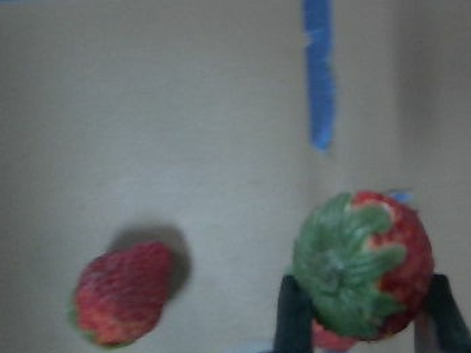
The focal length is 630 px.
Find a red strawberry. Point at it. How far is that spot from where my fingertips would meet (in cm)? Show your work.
Where the fingertips would meet: at (363, 315), depth ≈ 16.0 cm
Red strawberry: at (122, 288), depth ≈ 21.2 cm
Ahead = object depth − fingertip depth = 21.2 − 16.0 = 5.2 cm
Right of the fingertips ≈ -7.7 cm
Down from the fingertips ≈ 1.0 cm
Total distance = √(ahead² + right² + down²) = √(5.2² + (-7.7)² + 1.0²) = 9.3 cm
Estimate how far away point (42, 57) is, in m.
0.22
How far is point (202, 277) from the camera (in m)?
0.23
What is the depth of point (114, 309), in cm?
20.8
